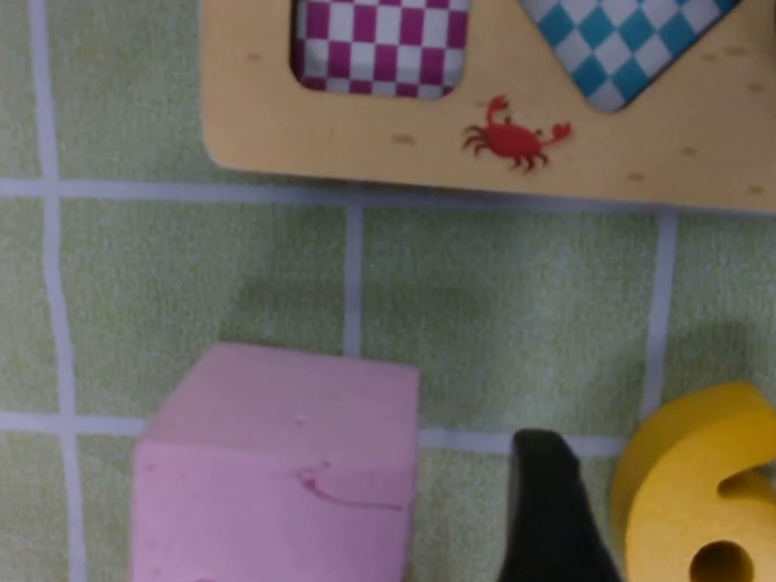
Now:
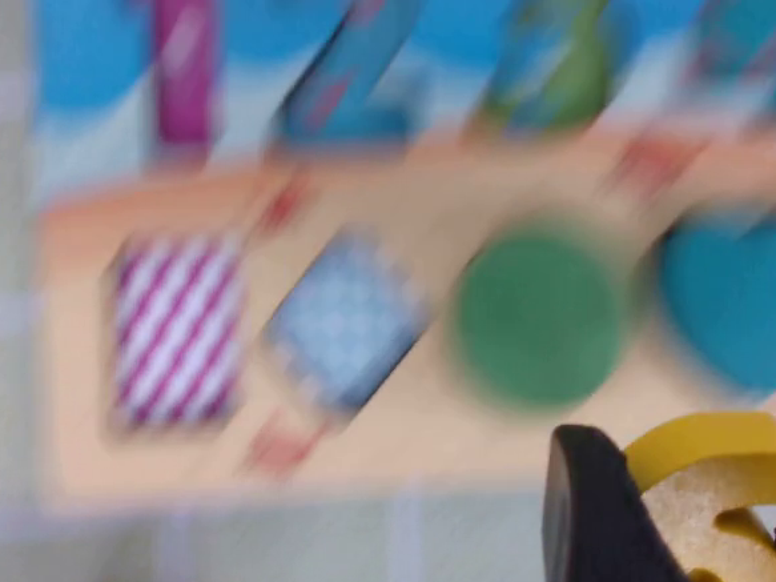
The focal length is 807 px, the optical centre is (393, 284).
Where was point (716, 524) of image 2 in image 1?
moved
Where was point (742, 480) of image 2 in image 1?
moved
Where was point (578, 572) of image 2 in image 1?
on the gripper
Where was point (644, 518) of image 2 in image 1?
on the gripper
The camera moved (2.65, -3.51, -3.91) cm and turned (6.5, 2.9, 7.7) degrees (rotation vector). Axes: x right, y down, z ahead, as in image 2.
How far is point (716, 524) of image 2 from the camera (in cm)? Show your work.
Same point in image 1: it moved, so can't triangulate
Depth by eye ≈ 11.1 cm
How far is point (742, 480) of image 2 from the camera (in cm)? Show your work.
Same point in image 1: it moved, so can't triangulate
Depth by eye ≈ 11.0 cm
